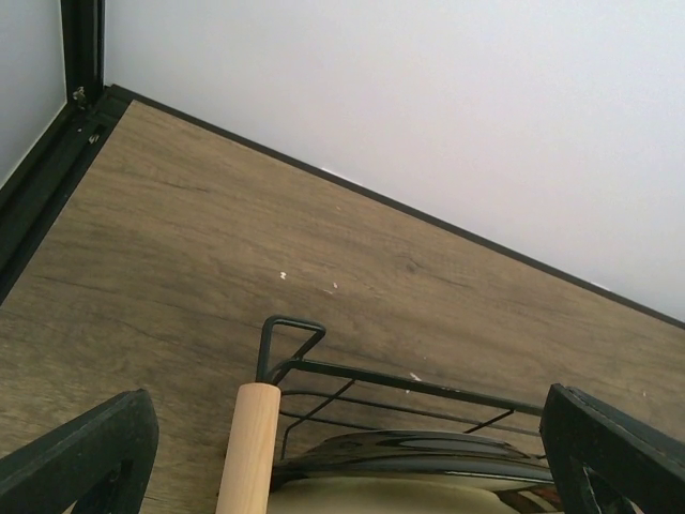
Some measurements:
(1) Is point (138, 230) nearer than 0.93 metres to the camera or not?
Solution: Yes
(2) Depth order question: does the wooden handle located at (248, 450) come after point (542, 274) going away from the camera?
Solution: No
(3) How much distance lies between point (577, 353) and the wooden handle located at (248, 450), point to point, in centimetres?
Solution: 58.8
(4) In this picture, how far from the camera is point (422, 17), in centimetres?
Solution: 41.8
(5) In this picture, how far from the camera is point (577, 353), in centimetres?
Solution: 61.1
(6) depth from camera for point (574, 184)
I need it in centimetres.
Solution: 58.5
